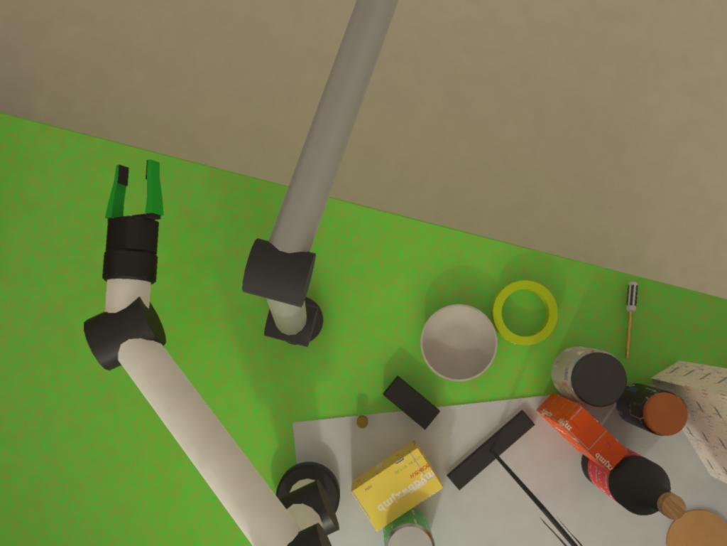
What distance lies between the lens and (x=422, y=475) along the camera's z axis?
1.268m

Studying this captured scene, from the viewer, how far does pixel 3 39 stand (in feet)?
6.612

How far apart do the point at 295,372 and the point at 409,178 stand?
78.5 cm

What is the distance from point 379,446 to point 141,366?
0.429 m

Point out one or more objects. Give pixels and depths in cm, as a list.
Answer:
- bottle (636, 485): 112.3 cm
- screwdriver (631, 309): 134.1 cm

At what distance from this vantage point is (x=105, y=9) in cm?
201.8

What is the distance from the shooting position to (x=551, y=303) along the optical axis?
4.372 ft

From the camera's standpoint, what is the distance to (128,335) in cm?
111.2

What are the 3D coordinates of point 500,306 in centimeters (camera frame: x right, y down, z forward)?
(21.8, 5.2, 133.3)

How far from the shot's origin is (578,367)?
3.993 ft

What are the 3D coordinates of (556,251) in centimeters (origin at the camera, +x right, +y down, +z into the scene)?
(45.8, -5.1, 199.1)

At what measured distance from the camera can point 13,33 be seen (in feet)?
6.614

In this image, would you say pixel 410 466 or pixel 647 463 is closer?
pixel 647 463

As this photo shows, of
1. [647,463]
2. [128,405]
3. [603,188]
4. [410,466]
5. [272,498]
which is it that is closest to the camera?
[272,498]

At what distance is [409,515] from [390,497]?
0.145 ft

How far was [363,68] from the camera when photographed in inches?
36.33

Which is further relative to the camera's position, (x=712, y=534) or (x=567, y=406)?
(x=712, y=534)

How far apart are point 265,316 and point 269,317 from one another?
0.181 meters
